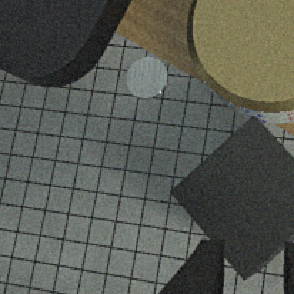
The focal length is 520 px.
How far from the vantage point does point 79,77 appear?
0.985ft

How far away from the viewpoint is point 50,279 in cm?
29.0

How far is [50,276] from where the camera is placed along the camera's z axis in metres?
0.291

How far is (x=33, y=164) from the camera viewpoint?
304 millimetres

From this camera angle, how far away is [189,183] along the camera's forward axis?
22.1cm

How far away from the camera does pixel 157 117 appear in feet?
0.929
